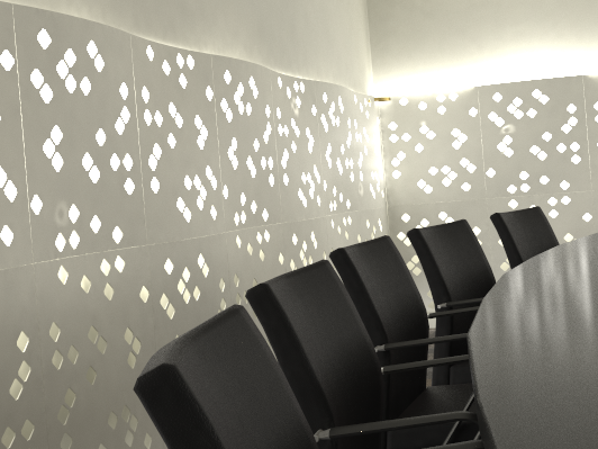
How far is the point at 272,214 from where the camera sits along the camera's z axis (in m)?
4.15

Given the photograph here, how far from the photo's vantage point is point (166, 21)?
346cm

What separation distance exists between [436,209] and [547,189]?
25.6 inches

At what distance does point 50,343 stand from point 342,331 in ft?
3.68

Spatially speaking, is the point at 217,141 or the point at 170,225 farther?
the point at 217,141

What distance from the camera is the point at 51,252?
8.65ft

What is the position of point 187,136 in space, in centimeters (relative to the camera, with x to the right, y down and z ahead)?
(-38, -30, 341)

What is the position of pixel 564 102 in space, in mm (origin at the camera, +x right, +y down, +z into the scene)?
(1497, -683, 5518)

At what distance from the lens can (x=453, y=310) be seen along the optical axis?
98.2 inches

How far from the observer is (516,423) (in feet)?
2.97

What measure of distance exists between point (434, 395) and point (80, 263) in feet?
3.46

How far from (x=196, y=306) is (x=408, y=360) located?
119cm

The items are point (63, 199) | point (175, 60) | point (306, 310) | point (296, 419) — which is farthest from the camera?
point (175, 60)

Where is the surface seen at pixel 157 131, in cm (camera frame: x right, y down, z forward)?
(-45, -30, 321)

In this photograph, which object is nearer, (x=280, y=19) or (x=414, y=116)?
(x=280, y=19)

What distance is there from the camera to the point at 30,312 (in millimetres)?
2513

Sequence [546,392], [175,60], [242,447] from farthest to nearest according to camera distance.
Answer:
[175,60]
[546,392]
[242,447]

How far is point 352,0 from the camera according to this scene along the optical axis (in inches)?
225

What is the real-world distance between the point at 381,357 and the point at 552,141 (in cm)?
375

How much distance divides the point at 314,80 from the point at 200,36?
1136 mm

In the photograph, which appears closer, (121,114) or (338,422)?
(338,422)

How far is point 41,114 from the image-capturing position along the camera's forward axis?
2.60 metres

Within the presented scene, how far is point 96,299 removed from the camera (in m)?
2.83
